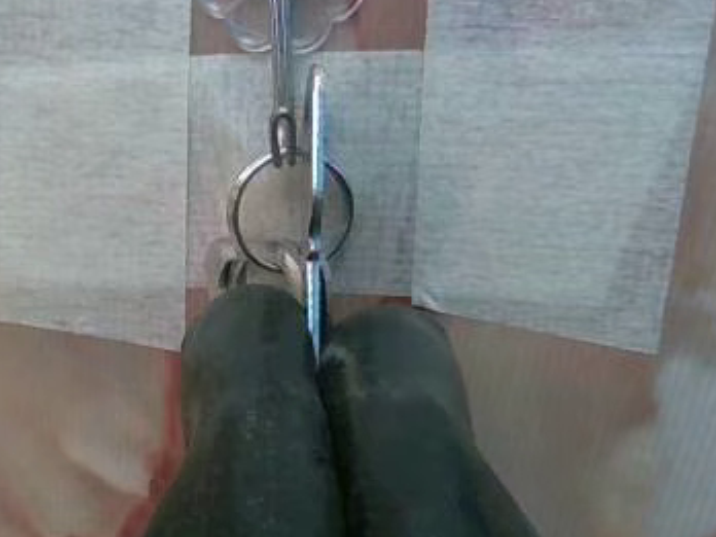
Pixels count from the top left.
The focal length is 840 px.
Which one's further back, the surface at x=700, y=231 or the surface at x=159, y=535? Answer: surface at x=700, y=231
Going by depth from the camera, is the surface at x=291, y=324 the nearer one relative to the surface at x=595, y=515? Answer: Yes
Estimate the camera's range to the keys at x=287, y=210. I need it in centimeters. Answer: 11.2
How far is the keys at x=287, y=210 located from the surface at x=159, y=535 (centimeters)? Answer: 5.6
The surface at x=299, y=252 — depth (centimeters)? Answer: 11.3
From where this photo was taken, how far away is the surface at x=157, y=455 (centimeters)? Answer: 12.9
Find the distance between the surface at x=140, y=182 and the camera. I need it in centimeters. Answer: 11.3
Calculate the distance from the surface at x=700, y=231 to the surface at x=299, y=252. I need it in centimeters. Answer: 5.1
